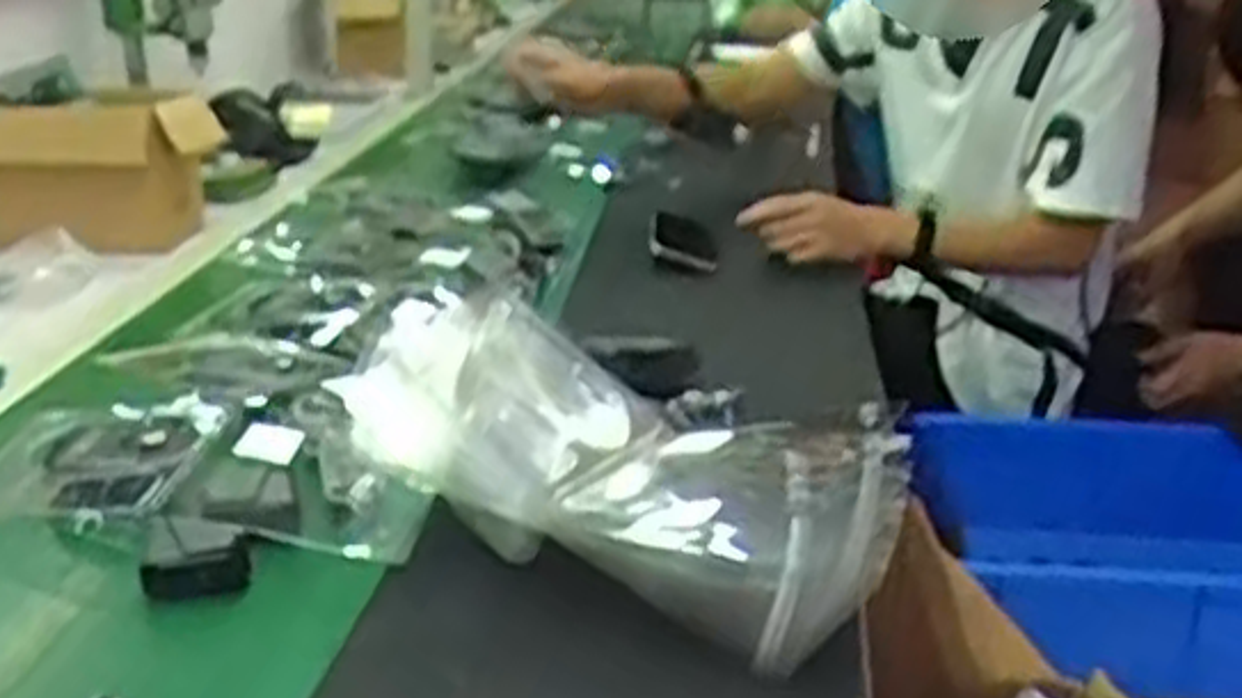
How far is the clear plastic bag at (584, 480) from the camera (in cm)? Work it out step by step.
Endpoints: (393, 315), (881, 579)
Physical size: about 36.4 cm
Size in pixels = sqrt((881 - 393)^2 + (579 - 315)^2) = 555 px
Focal length: about 1430 px
Depth = focal length * physical size / size in pixels = 1430 * 36.4 / 555 = 93.8 cm
